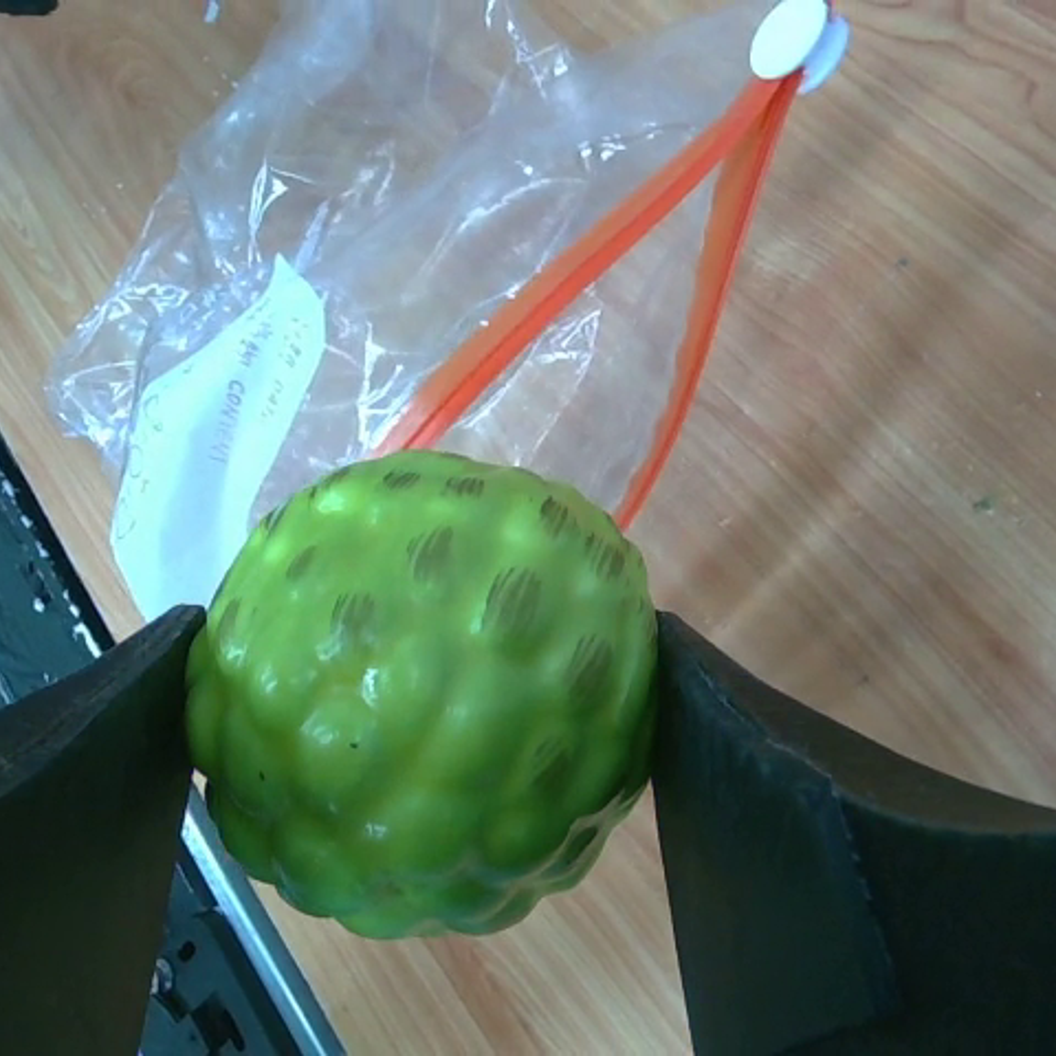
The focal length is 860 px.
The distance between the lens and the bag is 0.293 meters.
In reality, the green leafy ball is 0.064 meters wide.
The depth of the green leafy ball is 0.104 meters.
